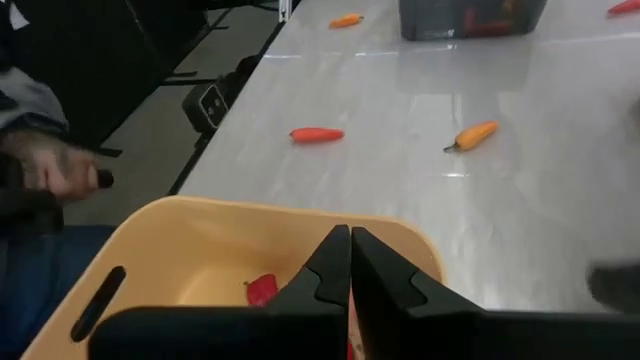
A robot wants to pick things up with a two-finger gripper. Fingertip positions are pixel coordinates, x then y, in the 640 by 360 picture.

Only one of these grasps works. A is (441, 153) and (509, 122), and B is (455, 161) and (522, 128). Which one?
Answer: A

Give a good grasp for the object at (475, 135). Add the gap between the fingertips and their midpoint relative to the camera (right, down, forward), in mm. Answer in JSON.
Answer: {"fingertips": [[462, 128], [491, 148]], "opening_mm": 37, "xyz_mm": [155, -43, 322]}

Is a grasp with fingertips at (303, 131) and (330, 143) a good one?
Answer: No

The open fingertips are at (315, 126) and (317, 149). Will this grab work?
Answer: Yes

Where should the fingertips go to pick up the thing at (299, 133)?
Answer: [[314, 123], [314, 154]]

